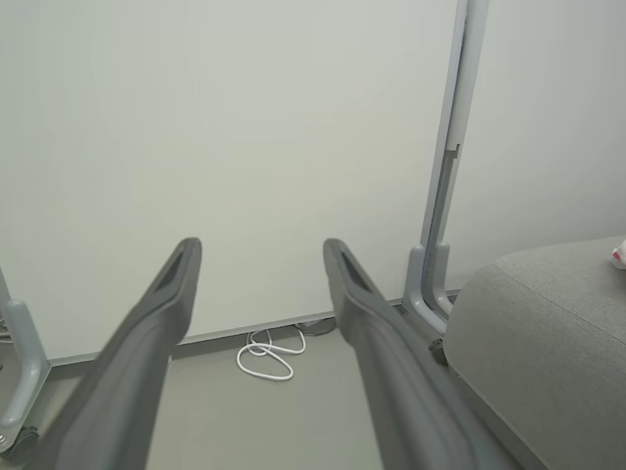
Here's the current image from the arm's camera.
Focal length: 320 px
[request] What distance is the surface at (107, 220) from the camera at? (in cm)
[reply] Close to 59.2 centimeters.
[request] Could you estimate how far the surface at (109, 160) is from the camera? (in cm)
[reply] The camera is 55.2 centimeters from the surface at (109, 160).
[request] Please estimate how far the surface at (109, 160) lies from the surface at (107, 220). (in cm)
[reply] About 12.2 centimeters.
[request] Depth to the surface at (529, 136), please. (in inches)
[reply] 34.6 inches, roughly.
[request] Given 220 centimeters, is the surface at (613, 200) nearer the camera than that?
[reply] Yes.
